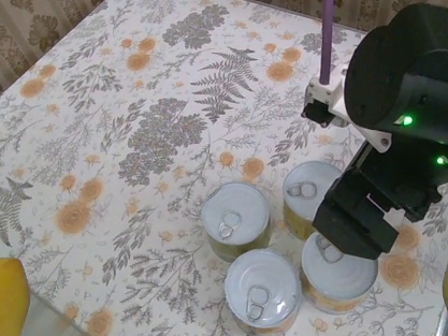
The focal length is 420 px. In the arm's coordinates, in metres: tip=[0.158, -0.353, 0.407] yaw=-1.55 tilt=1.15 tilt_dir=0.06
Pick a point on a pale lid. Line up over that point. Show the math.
Pale lid: at (342, 276)
Going straight down, the gripper lands: below the picture
Gap right in the picture ≈ 0.076 m
Gap up in the picture ≈ 0.108 m
Picture right, in the arm's axes = (cos(yaw), sin(yaw)) = (cos(-1.55), sin(-1.55)) = (0.021, -1.000)
Picture up, in the arm's axes = (-sin(yaw), cos(yaw)) = (1.000, 0.021)
Move = gap right × picture right + gap up × picture up = 0.076 × (0.021, -1.000) + 0.108 × (1.000, 0.021) = (0.110, -0.074) m
Target = tip + move = (0.158, -0.353) + (0.110, -0.074) = (0.268, -0.427) m
Length of the move = √(0.110² + (-0.074)²) = 0.133 m
Already lined up (within 0.02 m)? 0.133 ≥ 0.02, so no
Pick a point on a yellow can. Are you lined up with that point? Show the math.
Yellow can: at (311, 179)
Going straight down, the gripper lands: below the picture
Gap right in the picture ≈ 0.061 m
Gap up in the picture ≈ 0.217 m
Picture right, in the arm's axes = (cos(yaw), sin(yaw)) = (cos(-1.55), sin(-1.55)) = (0.021, -1.000)
Picture up, in the arm's axes = (-sin(yaw), cos(yaw)) = (1.000, 0.021)
Move = gap right × picture right + gap up × picture up = 0.061 × (0.021, -1.000) + 0.217 × (1.000, 0.021) = (0.218, -0.056) m
Target = tip + move = (0.158, -0.353) + (0.218, -0.056) = (0.376, -0.409) m
Length of the move = √(0.218² + (-0.056)²) = 0.225 m
Lined up (within 0.02 m)? 0.225 ≥ 0.02, so no
